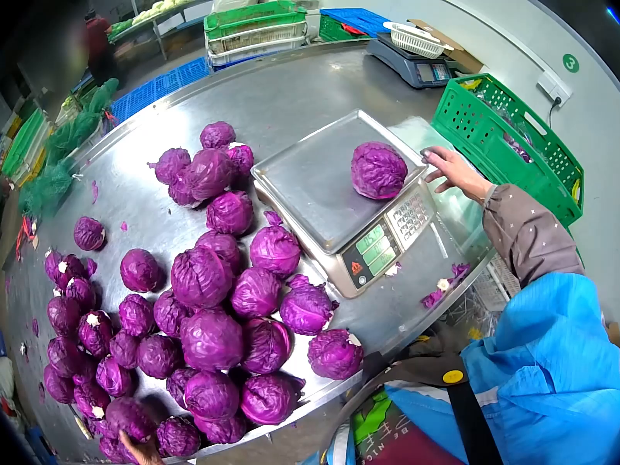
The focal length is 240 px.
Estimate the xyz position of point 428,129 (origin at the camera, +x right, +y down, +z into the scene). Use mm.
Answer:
(414, -370, 710)

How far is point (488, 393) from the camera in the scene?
12.7 cm

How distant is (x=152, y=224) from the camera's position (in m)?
0.547

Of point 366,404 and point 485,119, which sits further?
point 485,119

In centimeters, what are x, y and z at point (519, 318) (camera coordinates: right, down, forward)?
(23.2, 9.6, 17.4)

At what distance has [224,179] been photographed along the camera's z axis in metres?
0.449

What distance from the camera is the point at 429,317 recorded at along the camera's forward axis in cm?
46.4

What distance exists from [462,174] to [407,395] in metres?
0.326

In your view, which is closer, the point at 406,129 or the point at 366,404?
the point at 366,404

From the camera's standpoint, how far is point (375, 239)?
49.0 centimetres

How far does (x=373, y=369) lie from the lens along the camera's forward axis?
37.5 cm

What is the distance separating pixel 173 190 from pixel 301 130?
409 millimetres

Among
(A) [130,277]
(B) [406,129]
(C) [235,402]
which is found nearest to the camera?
(C) [235,402]

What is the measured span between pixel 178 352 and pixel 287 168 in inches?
18.08

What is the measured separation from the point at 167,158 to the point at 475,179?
0.675 metres

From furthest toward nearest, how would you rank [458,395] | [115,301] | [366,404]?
[115,301]
[366,404]
[458,395]

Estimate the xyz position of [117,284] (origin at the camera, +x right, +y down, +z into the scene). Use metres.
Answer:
(-0.533, 0.138, 0.482)

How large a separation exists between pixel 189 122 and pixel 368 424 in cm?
91.0

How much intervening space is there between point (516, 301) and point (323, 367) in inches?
12.75

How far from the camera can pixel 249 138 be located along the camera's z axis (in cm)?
65.2

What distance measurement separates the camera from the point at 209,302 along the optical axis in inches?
13.49

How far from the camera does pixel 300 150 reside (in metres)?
0.514

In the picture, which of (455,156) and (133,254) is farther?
(133,254)
